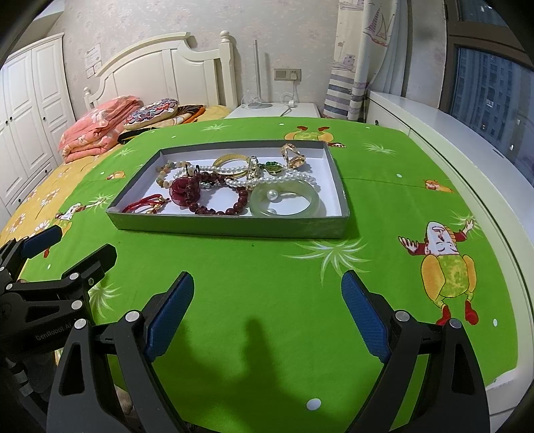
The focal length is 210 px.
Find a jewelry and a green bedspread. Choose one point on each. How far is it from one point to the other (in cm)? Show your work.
Jewelry: at (299, 160), depth ~ 28.7 cm
Green bedspread: at (267, 337), depth ~ 13.9 cm
Gap in the image plane ~ 18.2 cm
Depth gap = 28.7 - 13.9 = 14.8 cm
Straight-line distance = sqrt(gap in the image plane**2 + depth gap**2) = sqrt(18.2**2 + 14.8**2) = 23.5 cm
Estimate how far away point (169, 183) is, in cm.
27.7
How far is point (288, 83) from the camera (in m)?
1.13
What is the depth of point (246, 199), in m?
0.24
